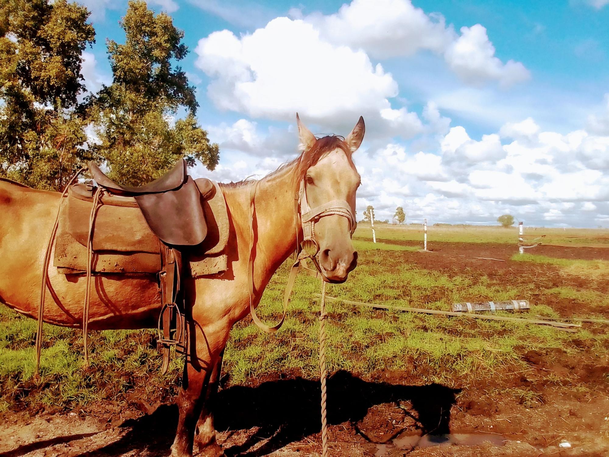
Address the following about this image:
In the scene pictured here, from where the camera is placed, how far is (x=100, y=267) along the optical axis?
2.32 metres

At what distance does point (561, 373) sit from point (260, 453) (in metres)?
4.44

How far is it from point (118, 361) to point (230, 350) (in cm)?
149

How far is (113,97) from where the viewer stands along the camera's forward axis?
14484 mm

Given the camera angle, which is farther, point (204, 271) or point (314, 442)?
point (314, 442)

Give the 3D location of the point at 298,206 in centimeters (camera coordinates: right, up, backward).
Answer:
(-4, 16, -252)

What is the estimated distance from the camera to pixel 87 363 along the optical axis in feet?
7.74

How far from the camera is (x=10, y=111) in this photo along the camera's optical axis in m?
12.3

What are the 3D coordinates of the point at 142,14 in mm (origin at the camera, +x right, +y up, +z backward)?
(-6991, 9254, -14750)

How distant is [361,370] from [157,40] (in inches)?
639

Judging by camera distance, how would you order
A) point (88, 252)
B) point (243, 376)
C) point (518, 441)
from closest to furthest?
point (88, 252) < point (518, 441) < point (243, 376)

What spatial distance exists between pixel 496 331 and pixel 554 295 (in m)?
4.08

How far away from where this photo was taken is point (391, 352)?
17.1ft

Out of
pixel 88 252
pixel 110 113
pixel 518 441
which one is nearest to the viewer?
pixel 88 252

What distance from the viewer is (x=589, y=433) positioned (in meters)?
3.68

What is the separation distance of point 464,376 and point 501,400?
56 centimetres

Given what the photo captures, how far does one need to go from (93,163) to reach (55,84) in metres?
14.2

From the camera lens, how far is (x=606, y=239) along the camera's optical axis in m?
36.9

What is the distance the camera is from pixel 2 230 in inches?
90.9

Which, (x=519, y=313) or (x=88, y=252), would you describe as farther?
(x=519, y=313)

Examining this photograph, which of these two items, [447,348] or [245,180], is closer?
[245,180]

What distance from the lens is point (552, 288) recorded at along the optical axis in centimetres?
976

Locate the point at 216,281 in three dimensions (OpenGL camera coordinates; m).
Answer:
(-0.64, -0.39, -2.47)
